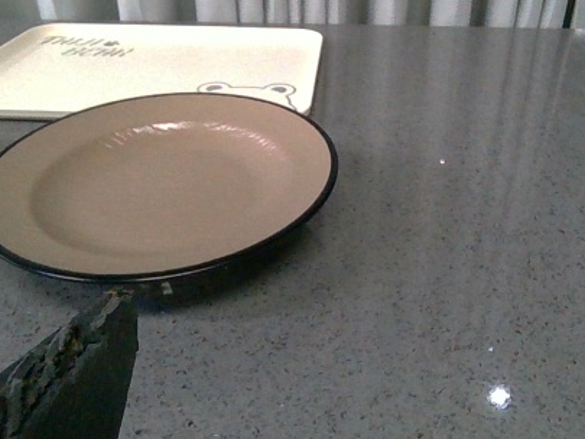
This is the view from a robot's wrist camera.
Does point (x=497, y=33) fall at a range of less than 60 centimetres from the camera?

No

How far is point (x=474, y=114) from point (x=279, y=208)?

Approx. 28.4 centimetres

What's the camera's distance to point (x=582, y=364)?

Approx. 28.8 centimetres

